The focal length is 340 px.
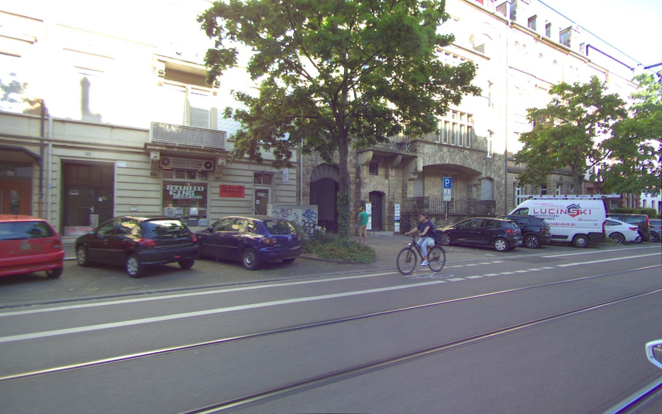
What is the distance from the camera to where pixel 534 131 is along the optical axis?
21.6 meters

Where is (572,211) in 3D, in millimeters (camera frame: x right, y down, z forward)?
(12269, 85, 17463)

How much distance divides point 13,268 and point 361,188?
1566 cm

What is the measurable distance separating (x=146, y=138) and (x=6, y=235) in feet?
28.0

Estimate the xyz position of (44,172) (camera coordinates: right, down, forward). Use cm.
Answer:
(-1111, -136, 1305)

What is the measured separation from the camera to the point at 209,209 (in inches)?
639

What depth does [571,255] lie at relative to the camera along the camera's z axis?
12.6 m

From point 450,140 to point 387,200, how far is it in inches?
258

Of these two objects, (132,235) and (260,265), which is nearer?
(132,235)

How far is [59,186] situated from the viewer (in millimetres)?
13992

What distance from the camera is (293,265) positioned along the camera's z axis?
987 cm

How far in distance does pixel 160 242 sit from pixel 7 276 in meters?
3.29

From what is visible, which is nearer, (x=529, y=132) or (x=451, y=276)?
(x=451, y=276)

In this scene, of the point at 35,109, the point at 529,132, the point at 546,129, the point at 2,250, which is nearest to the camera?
the point at 2,250

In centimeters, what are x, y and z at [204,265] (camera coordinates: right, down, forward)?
(-362, 150, 950)

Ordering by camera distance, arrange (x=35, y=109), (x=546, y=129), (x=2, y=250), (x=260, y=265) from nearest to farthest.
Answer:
(x=2, y=250), (x=260, y=265), (x=35, y=109), (x=546, y=129)

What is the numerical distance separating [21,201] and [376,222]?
16.9 m

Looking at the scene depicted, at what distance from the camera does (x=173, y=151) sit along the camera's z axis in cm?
1538

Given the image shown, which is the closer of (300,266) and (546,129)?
(300,266)

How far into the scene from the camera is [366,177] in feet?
66.7

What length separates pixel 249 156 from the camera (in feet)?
49.4

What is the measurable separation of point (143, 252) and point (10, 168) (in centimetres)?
933

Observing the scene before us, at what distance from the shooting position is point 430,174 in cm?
2372
